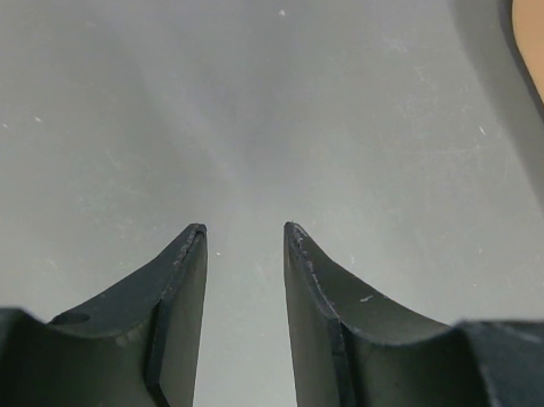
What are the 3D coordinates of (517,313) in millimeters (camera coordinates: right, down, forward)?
(118, 53, 226)

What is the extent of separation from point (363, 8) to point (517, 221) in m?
0.118

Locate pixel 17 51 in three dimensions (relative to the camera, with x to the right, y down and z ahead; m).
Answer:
(-0.104, -0.062, 0.172)

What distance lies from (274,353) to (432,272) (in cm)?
8.5

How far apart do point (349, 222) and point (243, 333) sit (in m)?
0.074

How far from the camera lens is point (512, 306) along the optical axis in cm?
22.5

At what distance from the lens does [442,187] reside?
20.3 cm

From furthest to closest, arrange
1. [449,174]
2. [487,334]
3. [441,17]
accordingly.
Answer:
1. [449,174]
2. [441,17]
3. [487,334]

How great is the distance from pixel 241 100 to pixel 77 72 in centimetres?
6.9

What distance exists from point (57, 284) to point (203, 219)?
77mm

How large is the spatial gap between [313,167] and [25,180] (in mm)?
127

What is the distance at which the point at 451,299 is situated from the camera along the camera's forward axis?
0.727 feet

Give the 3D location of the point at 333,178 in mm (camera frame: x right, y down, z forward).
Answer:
(26, -11, 198)

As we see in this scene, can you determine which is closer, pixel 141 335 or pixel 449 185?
pixel 141 335

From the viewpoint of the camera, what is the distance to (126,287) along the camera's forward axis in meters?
0.092

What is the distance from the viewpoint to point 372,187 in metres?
0.201

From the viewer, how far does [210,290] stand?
21.3 centimetres

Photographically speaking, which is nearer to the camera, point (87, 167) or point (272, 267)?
point (87, 167)

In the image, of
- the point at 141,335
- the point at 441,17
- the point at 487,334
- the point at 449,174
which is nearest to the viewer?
the point at 487,334

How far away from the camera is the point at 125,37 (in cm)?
17.3

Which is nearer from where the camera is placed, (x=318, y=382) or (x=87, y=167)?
(x=318, y=382)

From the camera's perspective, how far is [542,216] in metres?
0.210

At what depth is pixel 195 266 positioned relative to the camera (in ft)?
0.364
